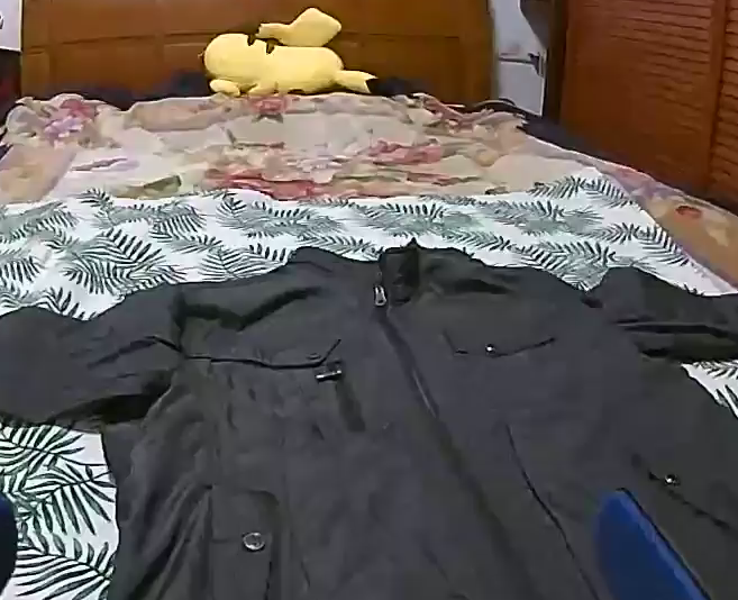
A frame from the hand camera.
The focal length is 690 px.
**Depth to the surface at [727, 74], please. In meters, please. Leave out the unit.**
1.182

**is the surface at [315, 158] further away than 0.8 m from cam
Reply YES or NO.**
YES

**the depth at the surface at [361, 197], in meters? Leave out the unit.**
1.156

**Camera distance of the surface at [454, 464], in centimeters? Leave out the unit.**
49.2

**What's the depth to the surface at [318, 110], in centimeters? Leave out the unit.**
171.3

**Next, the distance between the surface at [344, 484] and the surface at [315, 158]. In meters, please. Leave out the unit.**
1.085

